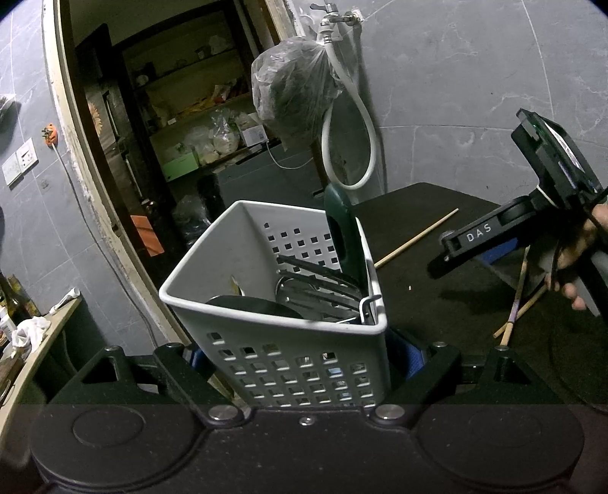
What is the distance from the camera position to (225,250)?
161 millimetres

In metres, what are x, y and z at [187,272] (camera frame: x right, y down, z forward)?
(-0.057, 0.004, 0.127)

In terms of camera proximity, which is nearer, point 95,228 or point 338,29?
point 338,29

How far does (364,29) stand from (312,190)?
74.1 centimetres

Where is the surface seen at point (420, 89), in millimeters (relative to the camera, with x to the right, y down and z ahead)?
(245, -380, 502)

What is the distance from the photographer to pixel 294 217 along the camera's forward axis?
19.5cm

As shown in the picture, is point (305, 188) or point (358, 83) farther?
point (305, 188)

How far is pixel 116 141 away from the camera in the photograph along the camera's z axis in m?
1.239

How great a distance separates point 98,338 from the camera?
81.3 centimetres

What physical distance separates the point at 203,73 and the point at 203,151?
602mm

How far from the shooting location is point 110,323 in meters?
0.811

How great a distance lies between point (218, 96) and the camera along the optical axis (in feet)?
5.501

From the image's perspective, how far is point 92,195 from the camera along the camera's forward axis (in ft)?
2.193

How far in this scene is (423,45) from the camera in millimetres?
411

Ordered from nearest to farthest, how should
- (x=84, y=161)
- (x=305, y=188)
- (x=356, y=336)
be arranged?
(x=356, y=336)
(x=84, y=161)
(x=305, y=188)

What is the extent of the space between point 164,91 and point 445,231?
2.081 m

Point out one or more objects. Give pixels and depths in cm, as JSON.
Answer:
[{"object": "dark table", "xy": [417, 280], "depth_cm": 34.3}, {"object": "white perforated basket", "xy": [281, 342], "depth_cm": 10.2}]

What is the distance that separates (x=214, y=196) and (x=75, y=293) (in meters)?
1.212
